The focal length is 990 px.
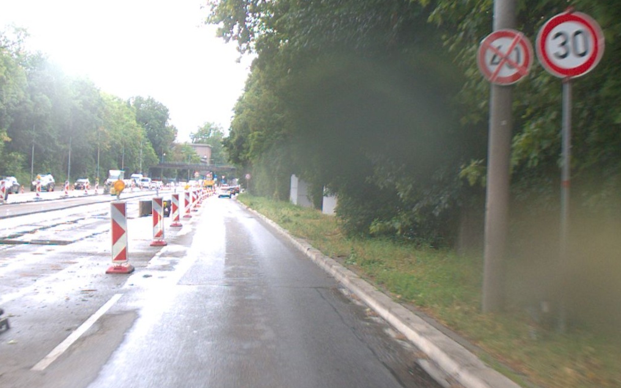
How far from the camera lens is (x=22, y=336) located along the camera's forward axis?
9892 mm

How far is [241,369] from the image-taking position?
27.6 feet

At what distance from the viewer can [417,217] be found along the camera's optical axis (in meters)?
23.8

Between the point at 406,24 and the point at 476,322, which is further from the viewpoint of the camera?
the point at 406,24

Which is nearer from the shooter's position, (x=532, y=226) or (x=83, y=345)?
(x=83, y=345)

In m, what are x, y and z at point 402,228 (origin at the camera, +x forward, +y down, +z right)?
(24.84, 0.82, 2.30)

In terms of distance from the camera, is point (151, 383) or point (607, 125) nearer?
point (151, 383)

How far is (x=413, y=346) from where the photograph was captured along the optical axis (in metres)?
10.6

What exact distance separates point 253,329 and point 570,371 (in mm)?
4463

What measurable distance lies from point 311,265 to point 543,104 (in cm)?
841

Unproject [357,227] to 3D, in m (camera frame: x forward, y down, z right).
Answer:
(26.57, 0.86, 1.25)

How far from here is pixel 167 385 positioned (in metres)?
7.68

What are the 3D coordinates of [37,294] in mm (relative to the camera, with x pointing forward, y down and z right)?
(14009, 1373, -3910)

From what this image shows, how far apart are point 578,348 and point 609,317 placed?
2316 mm

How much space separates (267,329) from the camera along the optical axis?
1094 centimetres

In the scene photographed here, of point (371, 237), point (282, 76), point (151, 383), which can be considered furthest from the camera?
point (282, 76)

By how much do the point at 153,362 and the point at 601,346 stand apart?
12.8 ft

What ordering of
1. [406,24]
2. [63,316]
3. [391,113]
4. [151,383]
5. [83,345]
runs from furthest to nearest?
[391,113] → [406,24] → [63,316] → [83,345] → [151,383]

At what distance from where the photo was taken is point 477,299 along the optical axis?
12.1 meters

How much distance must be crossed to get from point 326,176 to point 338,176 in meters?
0.46

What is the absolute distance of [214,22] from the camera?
3160 cm

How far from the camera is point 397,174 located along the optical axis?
65.9ft

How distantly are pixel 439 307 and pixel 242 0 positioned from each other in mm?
21616
